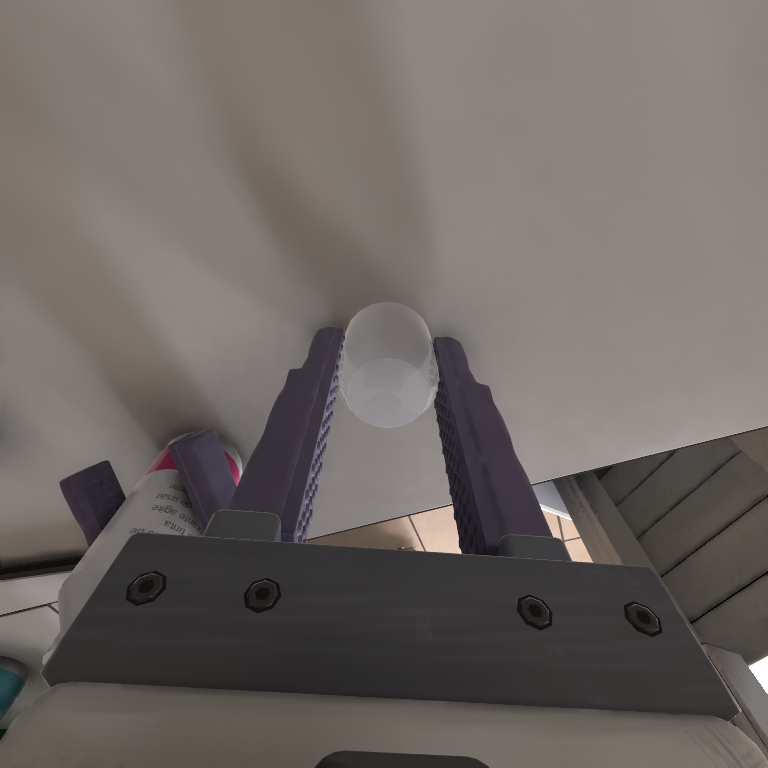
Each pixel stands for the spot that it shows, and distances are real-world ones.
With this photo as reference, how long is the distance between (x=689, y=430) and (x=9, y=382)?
0.32 metres

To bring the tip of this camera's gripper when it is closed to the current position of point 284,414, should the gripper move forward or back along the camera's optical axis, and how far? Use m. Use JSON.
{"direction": "back", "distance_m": 0.061}

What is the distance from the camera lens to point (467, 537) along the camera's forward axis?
8.8 cm

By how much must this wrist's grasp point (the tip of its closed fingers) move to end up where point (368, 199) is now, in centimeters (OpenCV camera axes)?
(-0.7, -5.2, -2.2)

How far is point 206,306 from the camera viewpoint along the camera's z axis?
0.17 m

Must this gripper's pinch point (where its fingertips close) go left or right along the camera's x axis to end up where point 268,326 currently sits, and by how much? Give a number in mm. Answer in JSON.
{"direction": "left", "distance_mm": 50}

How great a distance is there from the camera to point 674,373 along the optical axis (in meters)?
0.18

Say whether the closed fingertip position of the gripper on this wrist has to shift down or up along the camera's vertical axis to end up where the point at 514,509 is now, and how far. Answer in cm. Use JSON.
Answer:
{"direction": "down", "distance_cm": 4.0}

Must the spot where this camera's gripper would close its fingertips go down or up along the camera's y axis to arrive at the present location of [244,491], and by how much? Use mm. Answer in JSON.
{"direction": "down", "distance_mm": 36}

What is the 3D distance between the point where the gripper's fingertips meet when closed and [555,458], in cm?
10.6

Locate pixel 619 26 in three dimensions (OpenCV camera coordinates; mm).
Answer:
(71, -107, 121)

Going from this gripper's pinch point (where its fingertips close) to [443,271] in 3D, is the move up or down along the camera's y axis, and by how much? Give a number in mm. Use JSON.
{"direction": "up", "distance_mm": 30}

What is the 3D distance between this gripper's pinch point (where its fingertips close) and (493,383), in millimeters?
52

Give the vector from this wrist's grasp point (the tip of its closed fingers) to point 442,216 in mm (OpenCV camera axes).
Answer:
(20, -48, -19)

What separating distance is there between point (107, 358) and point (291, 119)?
0.416 feet

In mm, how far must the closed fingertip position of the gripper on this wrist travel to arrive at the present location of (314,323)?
33

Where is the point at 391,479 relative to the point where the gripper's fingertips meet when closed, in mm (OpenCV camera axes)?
(2, 64, 45)

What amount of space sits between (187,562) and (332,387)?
0.08m

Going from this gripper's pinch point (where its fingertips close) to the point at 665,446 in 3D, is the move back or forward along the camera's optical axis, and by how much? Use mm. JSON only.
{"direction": "forward", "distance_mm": 33}

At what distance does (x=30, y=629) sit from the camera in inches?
11.27
